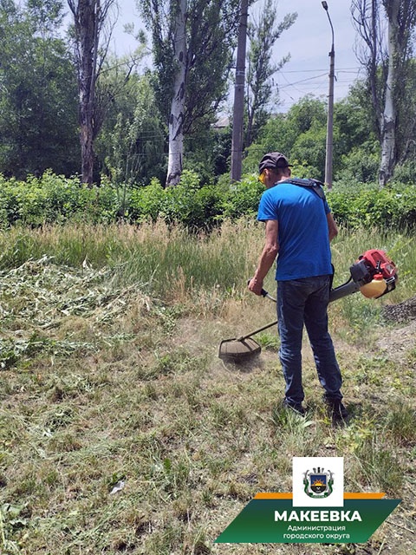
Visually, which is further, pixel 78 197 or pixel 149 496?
pixel 78 197

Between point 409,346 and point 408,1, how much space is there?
14.7 metres

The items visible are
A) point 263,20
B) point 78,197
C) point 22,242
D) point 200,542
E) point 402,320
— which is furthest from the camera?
point 263,20

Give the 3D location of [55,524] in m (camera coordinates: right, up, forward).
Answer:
(-0.78, -1.27, 2.24)

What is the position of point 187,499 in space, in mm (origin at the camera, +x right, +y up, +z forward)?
(-111, -1212, 2381)

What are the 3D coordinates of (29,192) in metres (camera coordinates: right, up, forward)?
(-3.70, 1.76, 8.98)

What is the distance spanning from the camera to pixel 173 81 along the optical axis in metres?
11.2

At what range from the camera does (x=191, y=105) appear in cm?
1327

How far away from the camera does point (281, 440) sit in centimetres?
292

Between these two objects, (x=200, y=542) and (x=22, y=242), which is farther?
(x=22, y=242)

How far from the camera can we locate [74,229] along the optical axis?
6.86 metres

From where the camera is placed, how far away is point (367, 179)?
2619cm

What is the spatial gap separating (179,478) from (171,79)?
10694 mm

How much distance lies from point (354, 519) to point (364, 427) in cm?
96

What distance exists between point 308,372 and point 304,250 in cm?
139

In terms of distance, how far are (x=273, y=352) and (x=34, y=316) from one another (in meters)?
2.78

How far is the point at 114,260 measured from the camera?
6020 mm

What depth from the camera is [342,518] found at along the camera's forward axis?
2164 millimetres

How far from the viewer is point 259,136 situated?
3173cm

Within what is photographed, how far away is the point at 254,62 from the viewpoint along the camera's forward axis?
27000 mm

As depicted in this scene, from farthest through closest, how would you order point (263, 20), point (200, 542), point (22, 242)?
point (263, 20)
point (22, 242)
point (200, 542)

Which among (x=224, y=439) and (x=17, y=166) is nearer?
(x=224, y=439)

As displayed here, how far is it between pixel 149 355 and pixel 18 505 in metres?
2.08
